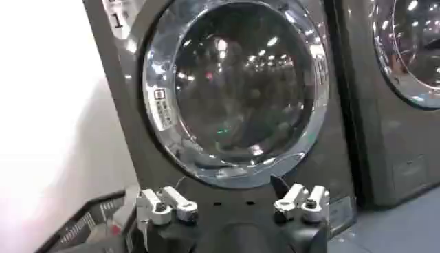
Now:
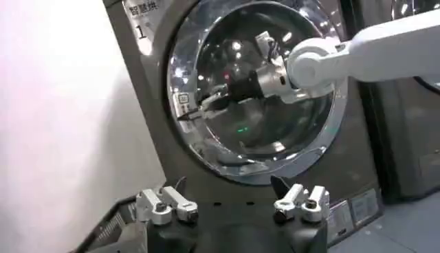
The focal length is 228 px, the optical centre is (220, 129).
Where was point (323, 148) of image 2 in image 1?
[302, 155]
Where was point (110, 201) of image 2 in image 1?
[80, 200]
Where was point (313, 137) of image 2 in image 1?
[292, 142]
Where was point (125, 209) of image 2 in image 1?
[96, 209]
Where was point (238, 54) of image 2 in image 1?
[222, 54]
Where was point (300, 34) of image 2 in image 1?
[285, 39]
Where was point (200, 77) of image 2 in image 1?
[180, 74]
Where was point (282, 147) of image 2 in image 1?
[261, 151]
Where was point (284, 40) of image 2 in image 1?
[269, 44]
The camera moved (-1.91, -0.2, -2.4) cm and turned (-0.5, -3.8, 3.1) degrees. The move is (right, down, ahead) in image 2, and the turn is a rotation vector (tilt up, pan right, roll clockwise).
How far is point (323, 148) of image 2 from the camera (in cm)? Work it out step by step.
Match in image 1: (302, 155)
Lens distortion: small
With the camera's turn undone = (302, 155) rotated by (0.5, 3.8, -3.1) degrees = (321, 149)
Shift in x = 321 - 323 = -2 px, too small to triangulate
Depth by eye: about 68.4 cm
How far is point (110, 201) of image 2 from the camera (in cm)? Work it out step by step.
Match in image 1: (80, 200)
Lens distortion: small
With the camera's turn undone = (80, 200) rotated by (0.5, 3.8, -3.1) degrees = (104, 202)
Shift in x = 104 - 110 = -6 px, too small to triangulate
Depth by eye: about 125.4 cm
